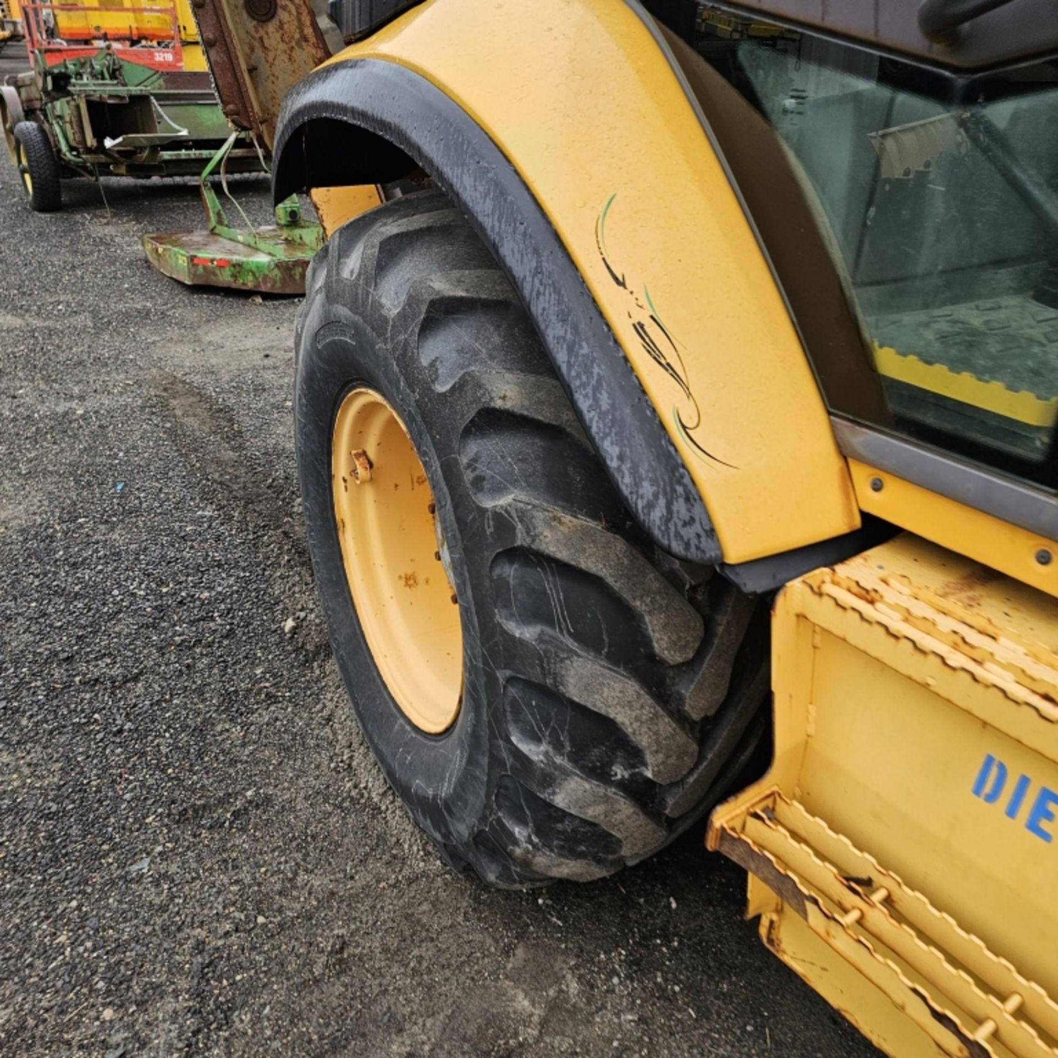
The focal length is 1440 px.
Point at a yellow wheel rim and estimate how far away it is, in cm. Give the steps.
Position in the image: (398, 560)
Edge pixels: (357, 392), (436, 731)
Size in the image = √((436 − 357)² + (731 − 392)²) = 348 px
Actual size ≈ 69.4 cm
Depth = focal length × actual size ÷ size in the image = 1440 × 69.4 ÷ 348 = 287.2 cm
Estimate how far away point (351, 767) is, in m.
2.94
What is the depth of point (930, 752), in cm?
185.7
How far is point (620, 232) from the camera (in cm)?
195.4
